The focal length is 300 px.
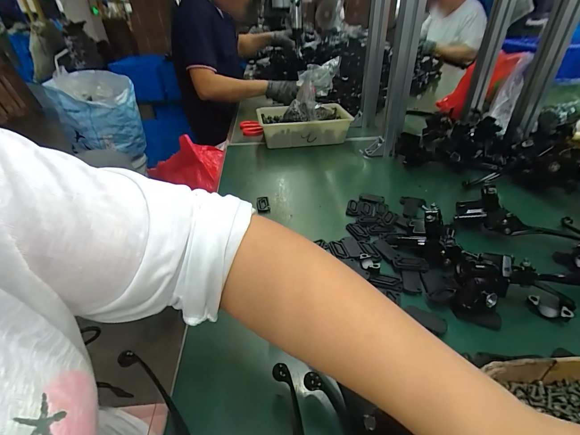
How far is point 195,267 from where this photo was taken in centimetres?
20.6

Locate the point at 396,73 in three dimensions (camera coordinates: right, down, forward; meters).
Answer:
(0.216, -0.293, 0.608)

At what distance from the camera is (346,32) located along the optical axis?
215.5 cm

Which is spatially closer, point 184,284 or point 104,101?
point 184,284

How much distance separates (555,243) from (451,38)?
5.388 ft

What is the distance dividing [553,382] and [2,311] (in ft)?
1.448

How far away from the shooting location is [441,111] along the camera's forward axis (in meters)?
1.003

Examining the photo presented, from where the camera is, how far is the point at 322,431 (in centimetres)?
27.3

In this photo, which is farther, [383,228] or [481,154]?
[481,154]

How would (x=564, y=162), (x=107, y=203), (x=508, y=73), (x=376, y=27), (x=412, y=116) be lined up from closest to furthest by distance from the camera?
(x=107, y=203), (x=564, y=162), (x=376, y=27), (x=508, y=73), (x=412, y=116)

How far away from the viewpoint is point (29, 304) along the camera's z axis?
0.538 ft

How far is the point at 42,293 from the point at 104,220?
49 millimetres

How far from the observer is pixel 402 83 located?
2.064 feet

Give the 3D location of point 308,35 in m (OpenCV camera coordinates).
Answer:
(0.142, -1.393, 2.291)

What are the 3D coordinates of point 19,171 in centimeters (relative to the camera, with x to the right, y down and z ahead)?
(-14.2, -2.4, 15.7)

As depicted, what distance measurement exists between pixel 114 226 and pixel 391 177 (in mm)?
690

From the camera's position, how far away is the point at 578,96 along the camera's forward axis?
0.762m

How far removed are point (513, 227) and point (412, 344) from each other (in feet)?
1.319

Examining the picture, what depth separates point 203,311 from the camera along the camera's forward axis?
0.726 ft

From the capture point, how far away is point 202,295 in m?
0.212

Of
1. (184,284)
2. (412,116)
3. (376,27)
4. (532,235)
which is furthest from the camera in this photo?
(412,116)

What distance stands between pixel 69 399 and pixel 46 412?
18 mm

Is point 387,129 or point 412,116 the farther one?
point 412,116
